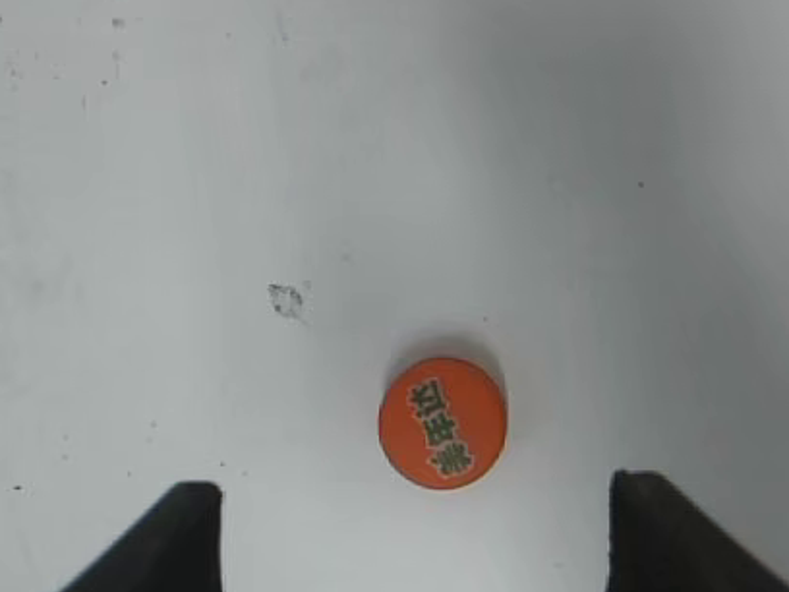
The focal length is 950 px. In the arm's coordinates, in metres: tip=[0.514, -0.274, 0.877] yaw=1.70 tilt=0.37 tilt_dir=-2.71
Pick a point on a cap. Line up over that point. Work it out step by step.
Cap: pixel (441, 416)
Where the gripper would land: (453, 447)
Gap right in the picture ≈ -0.003 m
Gap up in the picture ≈ 0.006 m
Picture right, in the arm's axes = (cos(yaw), sin(yaw)) = (cos(1.70), sin(1.70)) = (-0.129, 0.992)
Picture up, in the arm's axes = (-sin(yaw), cos(yaw)) = (-0.992, -0.129)
Move = gap right · picture right + gap up · picture up = -0.003 · (-0.129, 0.992) + 0.006 · (-0.992, -0.129) = (-0.006, -0.004) m
Goal = tip + move = (0.514, -0.274) + (-0.006, -0.004) = (0.508, -0.278) m
Length of the move = √((-0.006)² + (-0.004)²) = 0.007 m
Lined up to begin with (within 0.02 m)? 0.007 < 0.02, so yes
